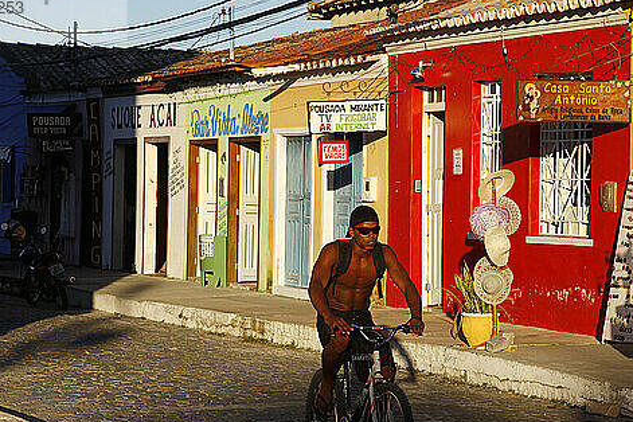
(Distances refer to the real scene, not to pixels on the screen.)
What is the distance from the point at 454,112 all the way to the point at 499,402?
5.75 m

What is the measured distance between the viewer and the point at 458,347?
12.6 meters

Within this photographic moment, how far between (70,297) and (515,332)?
955cm

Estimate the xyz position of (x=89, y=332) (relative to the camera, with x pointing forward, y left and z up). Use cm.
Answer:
(1634, 293, -157)

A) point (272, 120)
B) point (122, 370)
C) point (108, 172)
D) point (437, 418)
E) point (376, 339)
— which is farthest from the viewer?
point (108, 172)

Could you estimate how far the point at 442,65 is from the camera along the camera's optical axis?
16.2 metres

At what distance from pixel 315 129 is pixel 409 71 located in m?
1.69

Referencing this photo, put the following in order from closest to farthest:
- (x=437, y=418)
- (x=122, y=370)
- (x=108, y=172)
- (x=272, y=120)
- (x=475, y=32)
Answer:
(x=437, y=418) < (x=122, y=370) < (x=475, y=32) < (x=272, y=120) < (x=108, y=172)

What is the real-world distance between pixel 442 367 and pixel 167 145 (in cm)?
1297

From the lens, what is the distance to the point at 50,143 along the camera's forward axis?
26.8 meters

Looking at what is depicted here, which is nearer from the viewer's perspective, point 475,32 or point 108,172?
point 475,32

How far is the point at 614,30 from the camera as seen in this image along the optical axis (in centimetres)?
1357

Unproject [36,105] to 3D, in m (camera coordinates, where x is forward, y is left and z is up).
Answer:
(29.14, 6.43, 2.43)

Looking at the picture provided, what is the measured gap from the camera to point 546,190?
14.8 metres

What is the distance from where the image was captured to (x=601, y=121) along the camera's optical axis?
43.1 ft

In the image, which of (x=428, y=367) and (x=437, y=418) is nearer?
(x=437, y=418)

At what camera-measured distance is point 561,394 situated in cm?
1096

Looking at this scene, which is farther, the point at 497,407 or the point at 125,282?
the point at 125,282

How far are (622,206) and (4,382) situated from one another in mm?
6594

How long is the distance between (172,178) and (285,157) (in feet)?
13.6

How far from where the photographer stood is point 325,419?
7.77 m

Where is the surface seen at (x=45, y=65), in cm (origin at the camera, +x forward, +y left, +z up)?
(3185, 683, 367)

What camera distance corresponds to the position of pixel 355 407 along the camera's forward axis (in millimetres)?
7497
